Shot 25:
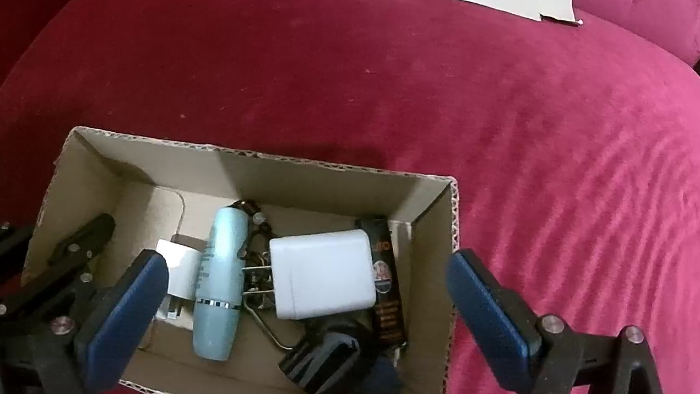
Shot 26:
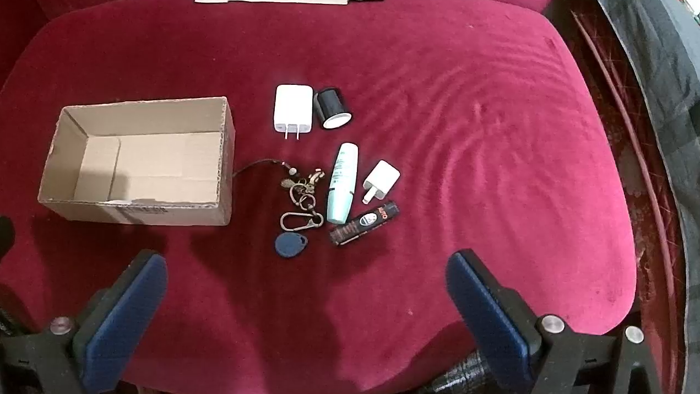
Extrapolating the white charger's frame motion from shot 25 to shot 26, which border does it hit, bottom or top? top
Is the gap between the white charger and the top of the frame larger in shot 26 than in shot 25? no
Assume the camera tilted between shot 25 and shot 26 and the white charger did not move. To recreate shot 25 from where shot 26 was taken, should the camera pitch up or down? up
